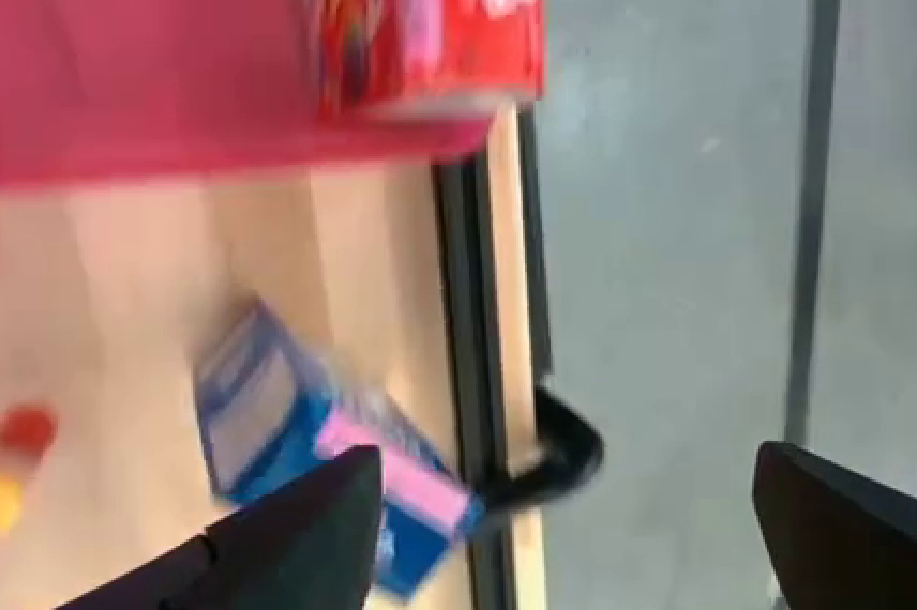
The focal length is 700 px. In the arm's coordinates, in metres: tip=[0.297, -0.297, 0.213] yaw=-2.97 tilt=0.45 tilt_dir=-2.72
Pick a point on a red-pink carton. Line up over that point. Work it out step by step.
Red-pink carton: at (416, 35)
Where the gripper would land: (331, 291)
Gap right in the image ~ 0.001 m
Gap up in the image ~ 0.080 m
Image right, in the arm's axes = (cos(yaw), sin(yaw)) = (cos(-2.97), sin(-2.97)) = (-0.985, -0.171)
Image up, in the arm's axes = (-sin(yaw), cos(yaw)) = (0.171, -0.985)
Move = gap right * image right + gap up * image up = 0.001 * (-0.985, -0.171) + 0.080 * (0.171, -0.985) = (0.013, -0.079) m
New position = tip + move = (0.297, -0.297) + (0.013, -0.079) = (0.310, -0.376) m
Distance to move = sqrt(0.013**2 + (-0.079)**2) = 0.080 m
Lined up already (within 0.02 m)? 0.080 >= 0.02, so no
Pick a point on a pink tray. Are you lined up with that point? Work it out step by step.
Pink tray: at (73, 78)
Where the gripper would land: (331, 291)
Gap right in the image ~ -0.085 m
Gap up in the image ~ 0.082 m
Image right, in the arm's axes = (cos(yaw), sin(yaw)) = (cos(-2.97), sin(-2.97)) = (-0.985, -0.171)
Image up, in the arm's axes = (-sin(yaw), cos(yaw)) = (0.171, -0.985)
Move = gap right * image right + gap up * image up = -0.085 * (-0.985, -0.171) + 0.082 * (0.171, -0.985) = (0.098, -0.066) m
New position = tip + move = (0.297, -0.297) + (0.098, -0.066) = (0.395, -0.363) m
Distance to move = sqrt(0.098**2 + (-0.066)**2) = 0.118 m
Lined up (within 0.02 m)? 0.118 >= 0.02, so no
